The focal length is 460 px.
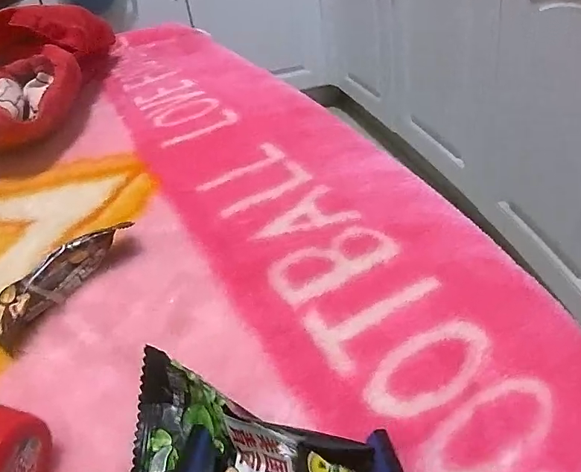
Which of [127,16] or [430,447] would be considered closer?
[430,447]

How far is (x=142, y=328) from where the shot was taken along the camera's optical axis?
162mm

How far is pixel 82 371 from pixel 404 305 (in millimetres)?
119

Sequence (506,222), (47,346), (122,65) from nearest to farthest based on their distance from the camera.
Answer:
(47,346)
(122,65)
(506,222)

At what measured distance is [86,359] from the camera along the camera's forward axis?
154 mm

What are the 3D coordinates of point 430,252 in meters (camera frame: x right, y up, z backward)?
(0.056, -0.005, -0.177)

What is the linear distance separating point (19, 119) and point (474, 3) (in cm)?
76.4

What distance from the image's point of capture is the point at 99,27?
41.3 cm

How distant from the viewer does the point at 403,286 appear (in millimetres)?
164

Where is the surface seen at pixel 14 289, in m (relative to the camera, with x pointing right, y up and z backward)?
(-0.119, -0.018, -0.171)

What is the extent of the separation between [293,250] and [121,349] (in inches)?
3.06

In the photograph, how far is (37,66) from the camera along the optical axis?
291 mm

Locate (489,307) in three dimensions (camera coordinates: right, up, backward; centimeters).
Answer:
(7.1, -2.3, -15.3)

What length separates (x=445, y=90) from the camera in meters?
0.916

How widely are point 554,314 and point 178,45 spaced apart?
487 millimetres

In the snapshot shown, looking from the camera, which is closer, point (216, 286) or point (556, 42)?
point (216, 286)

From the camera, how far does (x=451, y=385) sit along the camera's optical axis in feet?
0.427

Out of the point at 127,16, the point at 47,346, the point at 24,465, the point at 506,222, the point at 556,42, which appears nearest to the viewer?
the point at 24,465

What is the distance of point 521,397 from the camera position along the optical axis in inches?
4.84

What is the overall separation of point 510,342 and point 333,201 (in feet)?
0.334

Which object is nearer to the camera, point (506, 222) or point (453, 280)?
point (453, 280)

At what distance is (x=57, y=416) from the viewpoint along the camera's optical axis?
0.445ft

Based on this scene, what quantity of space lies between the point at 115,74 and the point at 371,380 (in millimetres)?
433
